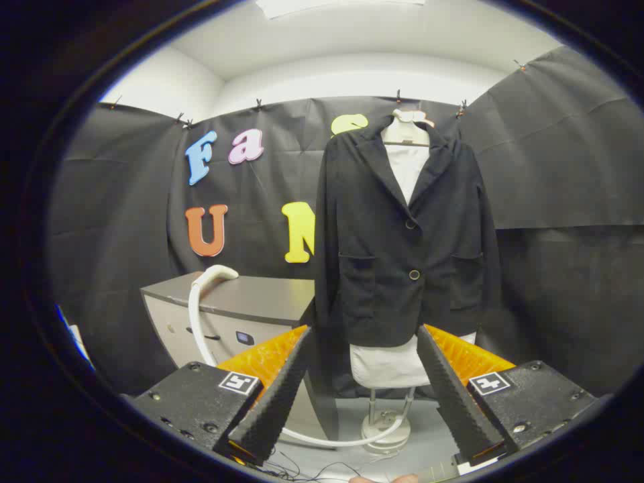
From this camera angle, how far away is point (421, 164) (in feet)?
1.468

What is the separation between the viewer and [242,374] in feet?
0.257

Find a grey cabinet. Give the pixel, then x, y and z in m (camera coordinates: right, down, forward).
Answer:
(237,308), at (-0.193, 0.163, 0.426)

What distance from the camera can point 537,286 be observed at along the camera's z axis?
0.413 meters

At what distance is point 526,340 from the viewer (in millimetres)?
429

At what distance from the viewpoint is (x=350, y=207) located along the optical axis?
0.471 metres

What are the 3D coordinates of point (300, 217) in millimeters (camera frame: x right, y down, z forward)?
(-97, -121, 964)

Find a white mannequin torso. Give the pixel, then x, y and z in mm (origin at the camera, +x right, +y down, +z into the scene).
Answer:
[388,365], at (137, 339, 412)

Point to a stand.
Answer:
[386, 426]

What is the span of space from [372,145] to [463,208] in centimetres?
28.0

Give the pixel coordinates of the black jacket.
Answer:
(404, 235)

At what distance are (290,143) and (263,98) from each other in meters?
0.463

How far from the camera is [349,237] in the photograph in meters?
0.466

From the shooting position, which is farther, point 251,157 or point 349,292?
point 251,157

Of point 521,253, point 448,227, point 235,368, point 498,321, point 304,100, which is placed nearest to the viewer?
point 235,368

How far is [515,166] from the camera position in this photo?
1.549ft

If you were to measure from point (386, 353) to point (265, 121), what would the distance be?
4.101 ft

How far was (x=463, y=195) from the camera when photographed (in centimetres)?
41.9

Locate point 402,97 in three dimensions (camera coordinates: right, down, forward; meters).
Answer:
(0.371, -0.912, 0.860)

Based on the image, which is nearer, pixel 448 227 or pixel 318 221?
pixel 448 227

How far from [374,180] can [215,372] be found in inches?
18.80
